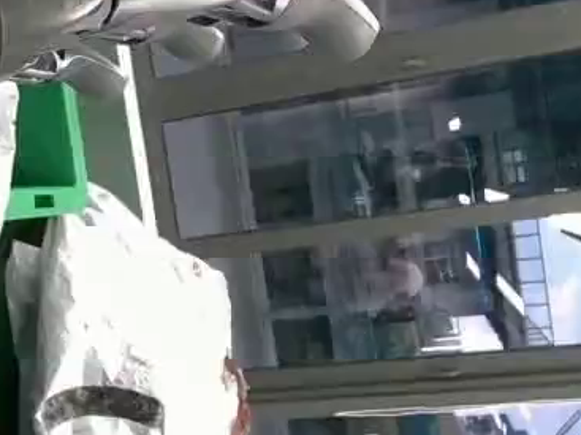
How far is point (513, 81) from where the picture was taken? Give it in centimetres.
around 181.0cm
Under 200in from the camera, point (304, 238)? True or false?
true
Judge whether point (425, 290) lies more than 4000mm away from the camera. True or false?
false
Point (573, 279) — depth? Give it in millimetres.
around 1814mm
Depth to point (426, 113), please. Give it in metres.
around 1.860m
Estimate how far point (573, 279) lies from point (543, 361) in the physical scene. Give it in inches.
around 8.9in
